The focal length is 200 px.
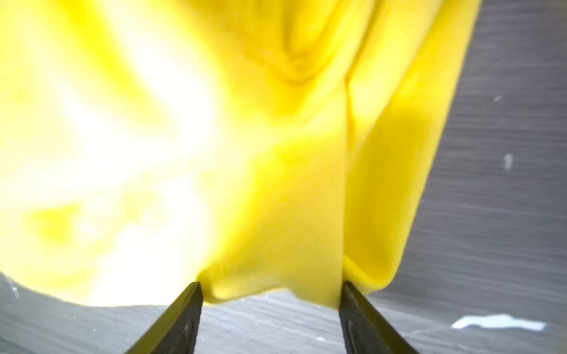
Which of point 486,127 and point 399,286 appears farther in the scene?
point 399,286

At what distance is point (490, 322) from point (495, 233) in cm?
4.2

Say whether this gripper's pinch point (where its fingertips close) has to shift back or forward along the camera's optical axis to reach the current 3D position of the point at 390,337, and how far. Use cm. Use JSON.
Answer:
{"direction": "back", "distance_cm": 3.0}

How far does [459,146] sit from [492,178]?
0.058 feet

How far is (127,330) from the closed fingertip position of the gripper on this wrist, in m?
0.16

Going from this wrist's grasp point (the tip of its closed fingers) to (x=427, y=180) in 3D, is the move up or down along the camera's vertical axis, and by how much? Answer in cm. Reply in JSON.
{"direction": "up", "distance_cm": 5.0}

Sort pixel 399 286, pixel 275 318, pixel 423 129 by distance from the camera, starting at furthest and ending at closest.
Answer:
pixel 275 318 > pixel 399 286 > pixel 423 129

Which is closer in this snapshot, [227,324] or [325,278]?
[325,278]

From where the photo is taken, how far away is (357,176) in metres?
0.09

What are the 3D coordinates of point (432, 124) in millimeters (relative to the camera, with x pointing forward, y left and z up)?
(76, -61, 19)

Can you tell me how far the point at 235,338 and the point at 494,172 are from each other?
0.17 m

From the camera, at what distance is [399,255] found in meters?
0.09

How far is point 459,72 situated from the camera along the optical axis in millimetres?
76

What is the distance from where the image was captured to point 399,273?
98 millimetres

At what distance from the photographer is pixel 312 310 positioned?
11.6 cm

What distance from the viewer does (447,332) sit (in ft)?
0.32

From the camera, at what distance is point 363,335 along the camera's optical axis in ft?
0.25

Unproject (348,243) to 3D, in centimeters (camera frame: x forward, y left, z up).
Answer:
(9.1, -3.4, -2.8)

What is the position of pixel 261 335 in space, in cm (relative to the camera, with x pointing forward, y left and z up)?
(13.0, 0.9, -9.7)

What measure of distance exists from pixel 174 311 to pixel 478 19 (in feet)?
0.48

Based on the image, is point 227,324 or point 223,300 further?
point 227,324

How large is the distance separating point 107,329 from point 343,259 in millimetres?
217

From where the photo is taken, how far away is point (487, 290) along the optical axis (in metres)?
0.09

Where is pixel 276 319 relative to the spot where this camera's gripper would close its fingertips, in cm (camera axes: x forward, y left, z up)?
(2.9, -0.1, -3.2)

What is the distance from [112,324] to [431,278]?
237mm

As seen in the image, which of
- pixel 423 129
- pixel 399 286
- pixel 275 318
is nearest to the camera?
pixel 423 129

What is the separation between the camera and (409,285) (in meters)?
0.10
